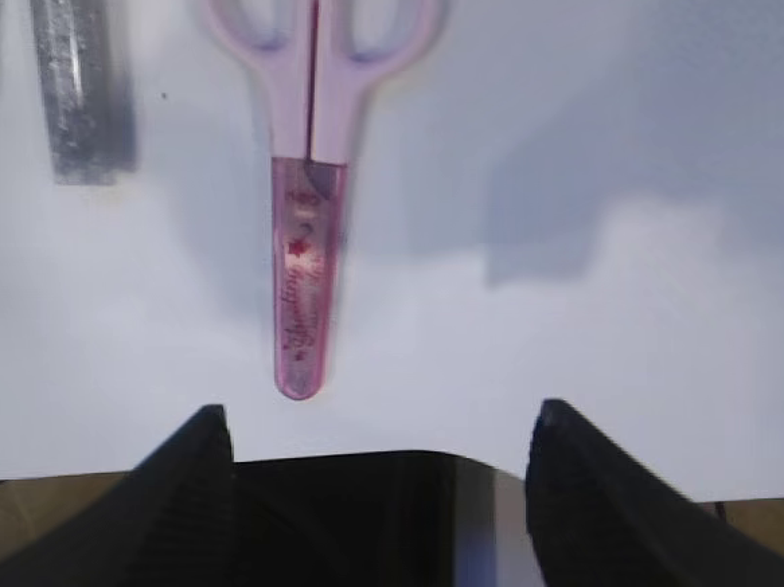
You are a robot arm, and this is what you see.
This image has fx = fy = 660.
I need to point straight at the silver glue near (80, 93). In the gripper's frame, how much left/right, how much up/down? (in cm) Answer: Left: 6.8 cm, up: 4.9 cm
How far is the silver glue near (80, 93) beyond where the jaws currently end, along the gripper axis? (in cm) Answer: Approximately 6.2 cm
